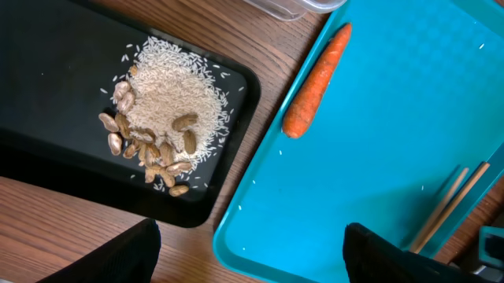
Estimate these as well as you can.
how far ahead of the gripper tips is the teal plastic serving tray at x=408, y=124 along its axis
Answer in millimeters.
214 millimeters
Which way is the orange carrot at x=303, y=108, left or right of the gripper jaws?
right
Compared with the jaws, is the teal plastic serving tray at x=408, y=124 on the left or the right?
right
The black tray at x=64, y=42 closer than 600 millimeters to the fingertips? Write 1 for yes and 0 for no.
1
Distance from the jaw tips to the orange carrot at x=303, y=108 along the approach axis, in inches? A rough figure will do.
7 inches
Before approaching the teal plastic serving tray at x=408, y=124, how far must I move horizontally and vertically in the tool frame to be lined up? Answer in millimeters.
right by 188 millimeters, down by 44 millimeters
